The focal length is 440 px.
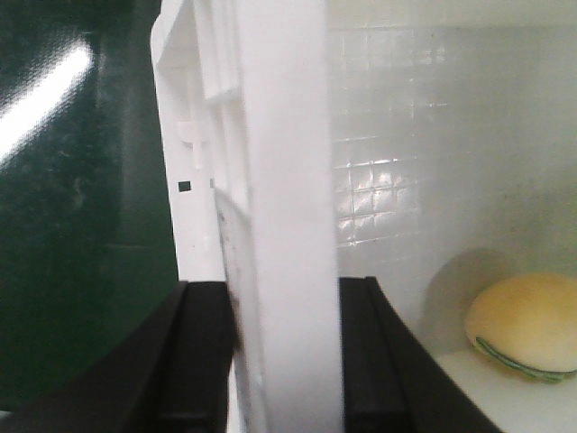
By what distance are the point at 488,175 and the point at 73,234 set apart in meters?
0.325

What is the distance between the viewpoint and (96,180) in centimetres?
32.9

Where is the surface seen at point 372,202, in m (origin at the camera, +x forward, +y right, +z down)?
(0.332, 0.069, 0.004)

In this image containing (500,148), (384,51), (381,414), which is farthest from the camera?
(500,148)

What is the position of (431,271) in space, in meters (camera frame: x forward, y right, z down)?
(0.345, 0.117, 0.058)

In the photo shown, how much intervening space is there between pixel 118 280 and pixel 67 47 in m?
0.181

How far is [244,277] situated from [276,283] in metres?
0.011

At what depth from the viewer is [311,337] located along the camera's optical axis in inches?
2.78

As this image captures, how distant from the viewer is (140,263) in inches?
13.24

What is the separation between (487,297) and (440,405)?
0.987 ft

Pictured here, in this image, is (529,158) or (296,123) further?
(529,158)

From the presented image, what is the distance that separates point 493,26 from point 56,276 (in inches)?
15.32

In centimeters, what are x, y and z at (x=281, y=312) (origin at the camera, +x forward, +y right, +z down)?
(6.9, 0.0, 1.8)

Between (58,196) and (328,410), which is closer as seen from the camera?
(328,410)

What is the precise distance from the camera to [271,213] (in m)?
0.069

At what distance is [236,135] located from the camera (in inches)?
4.66

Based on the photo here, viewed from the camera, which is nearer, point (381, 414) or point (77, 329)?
point (381, 414)

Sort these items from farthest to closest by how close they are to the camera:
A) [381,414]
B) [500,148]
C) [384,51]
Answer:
[500,148] > [384,51] > [381,414]

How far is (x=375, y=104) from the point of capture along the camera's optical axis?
327mm

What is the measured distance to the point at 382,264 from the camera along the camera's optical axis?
335mm

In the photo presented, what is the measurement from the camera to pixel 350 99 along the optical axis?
12.46 inches

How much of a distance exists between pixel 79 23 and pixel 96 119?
0.234 ft

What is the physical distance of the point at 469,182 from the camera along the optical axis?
1.155 feet
